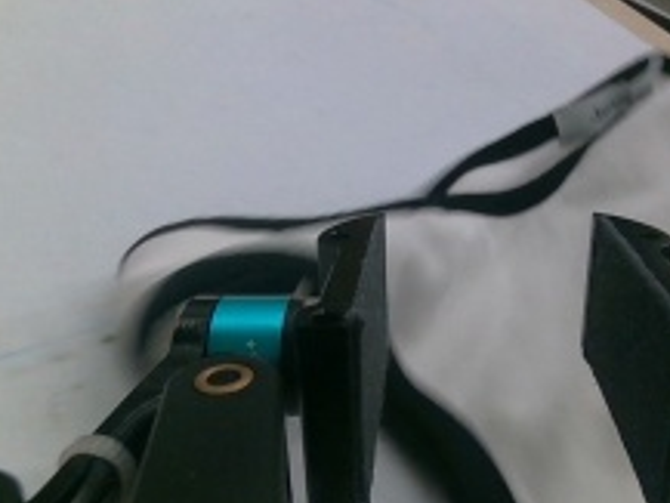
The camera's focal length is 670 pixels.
[INFO] point <140, 177> / point <486, 128> distance (mm): 160
[INFO] estimated 3D distance, point <91, 245> to point <643, 257> (mm): 157
[INFO] direct distance point <520, 106>–point <406, 134> (mm): 83
[INFO] farther target (point <91, 245>, point <520, 106>): point <520, 106>
